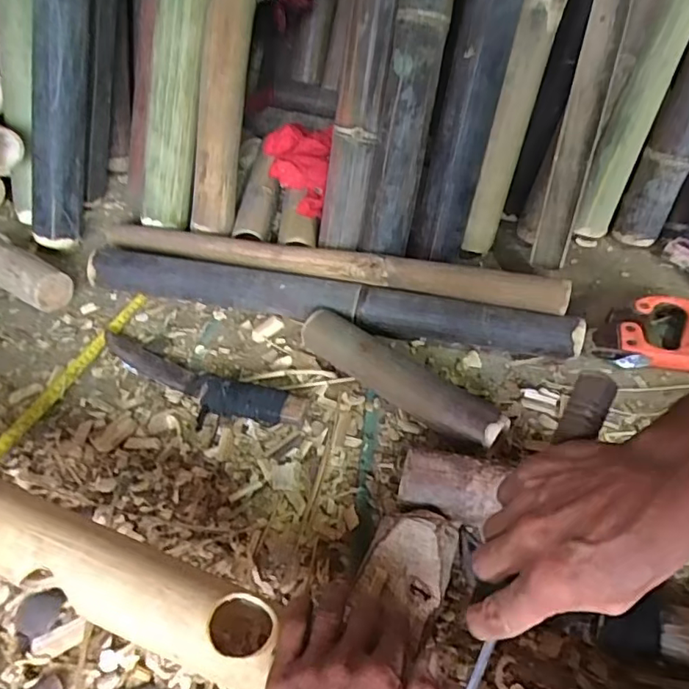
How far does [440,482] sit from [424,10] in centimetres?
50.4

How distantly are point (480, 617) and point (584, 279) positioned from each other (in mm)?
600

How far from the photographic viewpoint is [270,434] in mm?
628

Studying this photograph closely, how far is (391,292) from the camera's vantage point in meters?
0.706

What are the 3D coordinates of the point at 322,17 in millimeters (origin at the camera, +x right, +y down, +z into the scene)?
(-41, -617, 1050)

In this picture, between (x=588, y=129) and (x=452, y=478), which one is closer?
(x=452, y=478)

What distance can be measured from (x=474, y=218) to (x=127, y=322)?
19.72 inches

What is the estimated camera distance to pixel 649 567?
0.288m

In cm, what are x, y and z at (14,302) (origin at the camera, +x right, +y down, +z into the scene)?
(-45.2, -5.8, 76.0)

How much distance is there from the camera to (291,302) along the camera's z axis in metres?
0.716

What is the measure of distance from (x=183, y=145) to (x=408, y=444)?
1.690ft

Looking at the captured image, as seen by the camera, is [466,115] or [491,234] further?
[491,234]

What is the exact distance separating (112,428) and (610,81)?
2.503ft

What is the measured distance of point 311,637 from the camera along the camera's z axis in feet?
1.242

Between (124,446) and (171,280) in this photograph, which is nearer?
(124,446)

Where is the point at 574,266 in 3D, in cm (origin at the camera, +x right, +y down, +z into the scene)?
(34.2, -11.6, 82.5)

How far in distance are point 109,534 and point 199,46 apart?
62.1 cm

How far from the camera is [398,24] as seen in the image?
644 mm

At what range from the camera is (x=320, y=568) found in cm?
52.7

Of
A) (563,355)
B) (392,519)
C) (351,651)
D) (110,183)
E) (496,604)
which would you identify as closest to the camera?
(496,604)

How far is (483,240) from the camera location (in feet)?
2.680

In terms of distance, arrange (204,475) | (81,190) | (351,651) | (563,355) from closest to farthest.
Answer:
(351,651) → (204,475) → (563,355) → (81,190)

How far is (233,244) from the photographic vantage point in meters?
0.767
